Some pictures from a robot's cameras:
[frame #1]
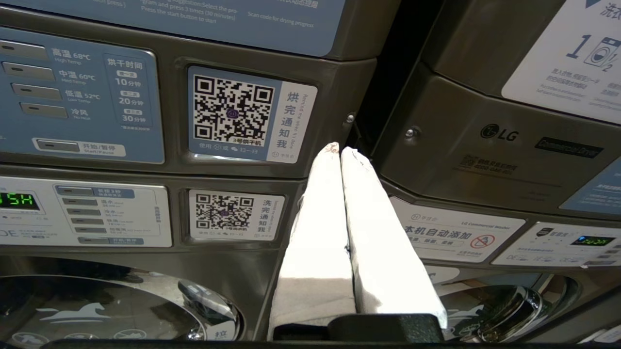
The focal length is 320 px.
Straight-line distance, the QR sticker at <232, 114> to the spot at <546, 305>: 0.798 m.
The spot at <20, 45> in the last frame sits 0.202 m from the camera.
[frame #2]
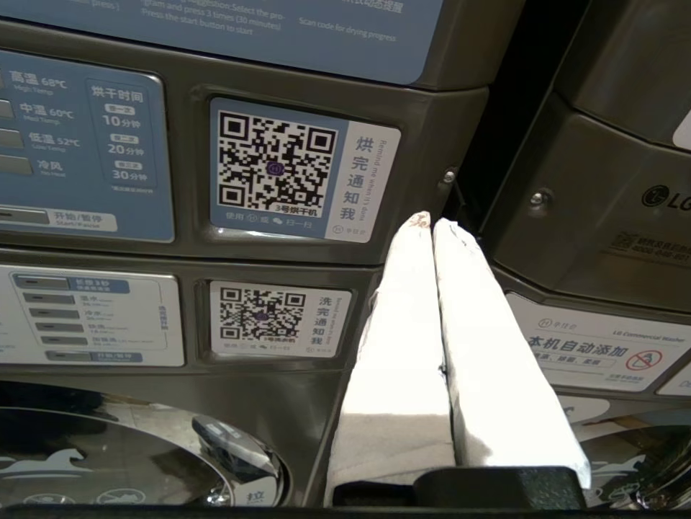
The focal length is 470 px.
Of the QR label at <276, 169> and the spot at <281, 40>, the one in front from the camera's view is the spot at <281, 40>.
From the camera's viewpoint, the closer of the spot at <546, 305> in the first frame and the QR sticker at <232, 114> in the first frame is the QR sticker at <232, 114> in the first frame.
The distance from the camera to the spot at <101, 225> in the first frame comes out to 0.332 m.
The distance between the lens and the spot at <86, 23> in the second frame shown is 0.211 m.
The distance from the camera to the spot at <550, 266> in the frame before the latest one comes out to 0.518 m.
